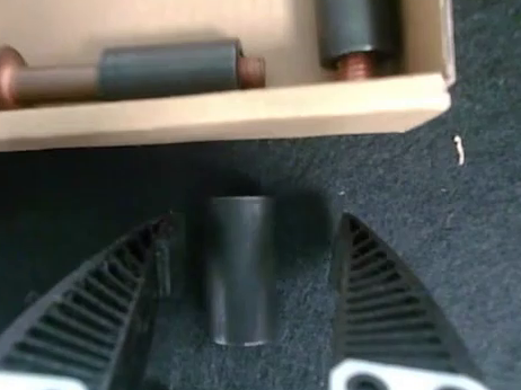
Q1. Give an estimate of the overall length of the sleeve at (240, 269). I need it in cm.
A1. about 3.8cm

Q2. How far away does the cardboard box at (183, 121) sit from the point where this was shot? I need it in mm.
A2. about 101mm

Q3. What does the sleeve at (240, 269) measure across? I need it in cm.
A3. about 1.8cm

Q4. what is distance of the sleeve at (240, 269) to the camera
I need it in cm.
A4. about 12.9cm

